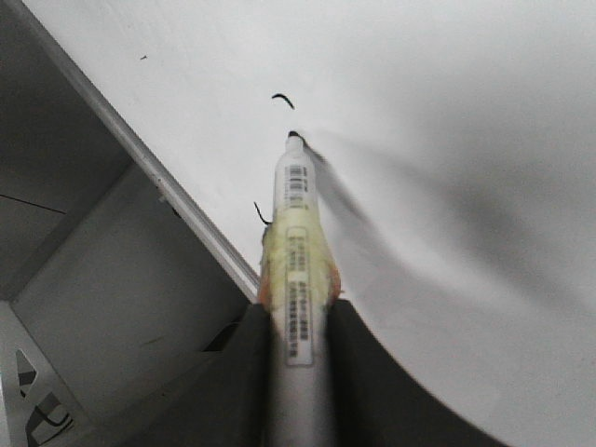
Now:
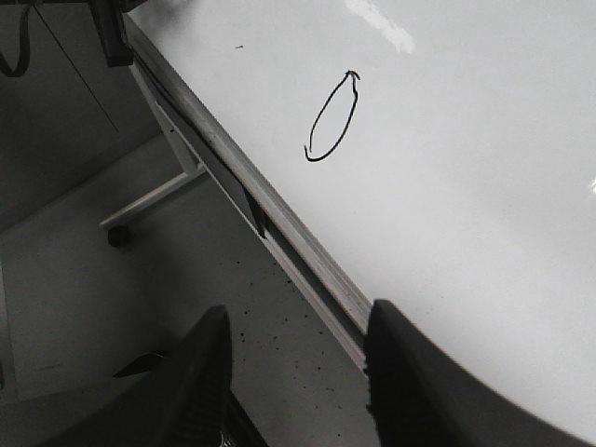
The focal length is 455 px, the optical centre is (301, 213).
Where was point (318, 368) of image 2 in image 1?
hidden
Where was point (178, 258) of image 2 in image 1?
hidden
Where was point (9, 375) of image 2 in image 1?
[78, 414]
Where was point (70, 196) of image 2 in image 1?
[127, 174]
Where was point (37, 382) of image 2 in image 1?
[145, 356]
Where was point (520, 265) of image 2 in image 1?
out of view
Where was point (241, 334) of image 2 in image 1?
hidden
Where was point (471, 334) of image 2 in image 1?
out of view
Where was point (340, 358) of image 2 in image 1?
hidden
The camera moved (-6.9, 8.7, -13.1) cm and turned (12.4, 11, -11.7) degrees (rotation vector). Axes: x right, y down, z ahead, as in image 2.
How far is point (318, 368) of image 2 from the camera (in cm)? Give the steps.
Match in image 1: hidden, so can't triangulate
Depth by eye ≈ 110.4 cm
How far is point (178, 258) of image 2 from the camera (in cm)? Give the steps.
Match in image 1: hidden, so can't triangulate
Depth by eye ≈ 126.6 cm
